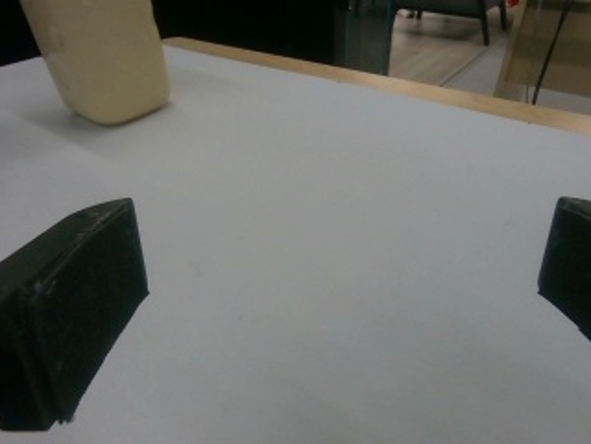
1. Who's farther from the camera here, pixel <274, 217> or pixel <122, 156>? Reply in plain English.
Of the two, pixel <274, 217> and pixel <122, 156>, the farther is pixel <122, 156>.
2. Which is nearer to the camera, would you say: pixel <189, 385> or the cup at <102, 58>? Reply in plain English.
In the comparison between pixel <189, 385> and the cup at <102, 58>, the closer to the camera is pixel <189, 385>.
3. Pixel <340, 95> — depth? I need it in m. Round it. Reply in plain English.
The camera sees pixel <340, 95> at a depth of 0.42 m.
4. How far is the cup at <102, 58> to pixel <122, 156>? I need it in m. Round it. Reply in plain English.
As the crow flies, the cup at <102, 58> to pixel <122, 156> is 0.08 m.
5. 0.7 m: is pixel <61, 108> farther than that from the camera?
no
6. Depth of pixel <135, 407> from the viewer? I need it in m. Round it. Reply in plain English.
The depth of pixel <135, 407> is 0.17 m.
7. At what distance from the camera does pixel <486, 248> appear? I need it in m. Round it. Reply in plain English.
Along the camera's viewing axis, pixel <486, 248> is 0.23 m out.
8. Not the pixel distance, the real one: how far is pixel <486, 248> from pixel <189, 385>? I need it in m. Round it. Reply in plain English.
Pixel <486, 248> and pixel <189, 385> are 0.17 m apart.
